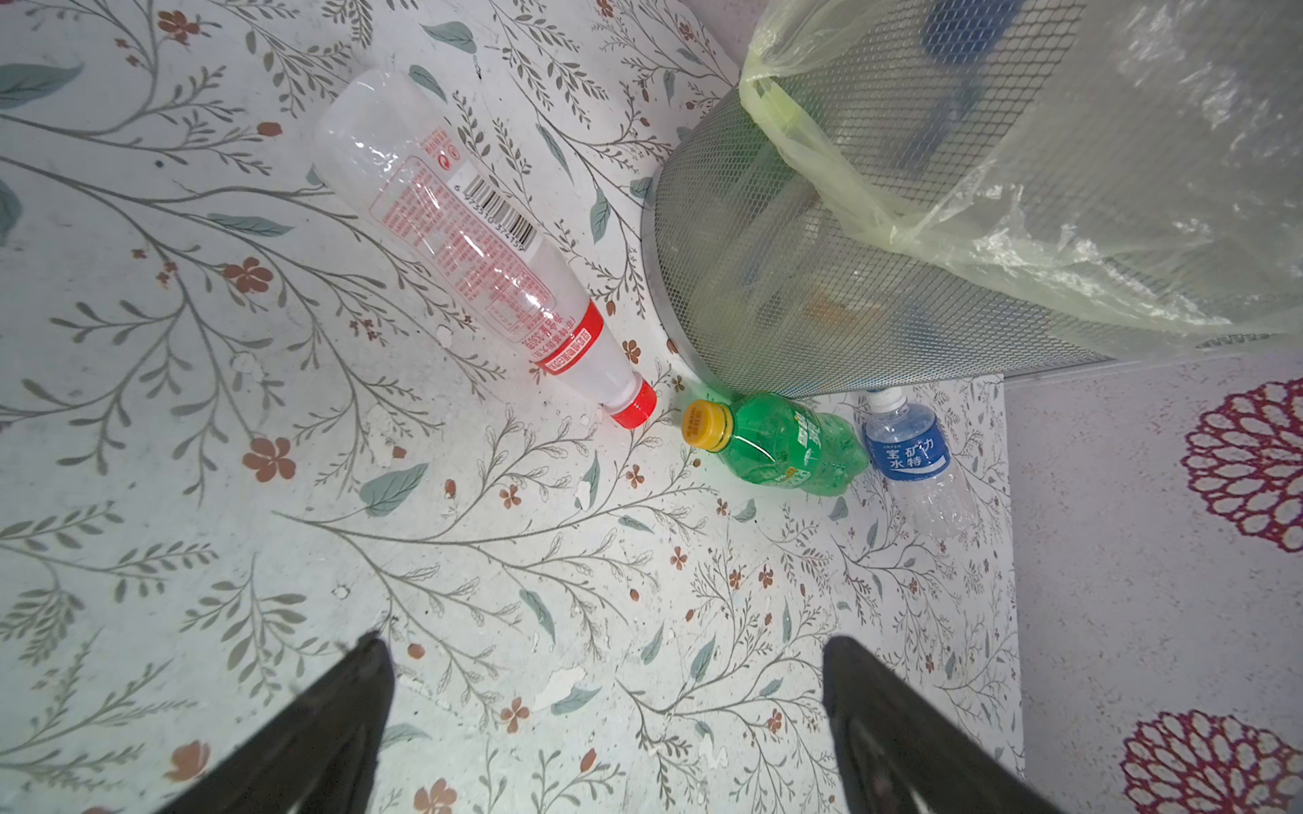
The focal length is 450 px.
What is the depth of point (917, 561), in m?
0.48
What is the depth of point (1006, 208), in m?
0.16
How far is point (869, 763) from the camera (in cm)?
8.4
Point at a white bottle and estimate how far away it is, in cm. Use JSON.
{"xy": [391, 159], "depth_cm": 17.9}
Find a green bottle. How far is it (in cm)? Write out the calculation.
Position in the image: (784, 445)
Opposite edges: (760, 484), (790, 400)
Span in pixels = sqrt((790 - 760)^2 + (484 - 400)^2) = 89 px
True span: about 5.8 cm
Distance = focal length * true span / span in pixels = 450 * 5.8 / 89 = 29.3 cm
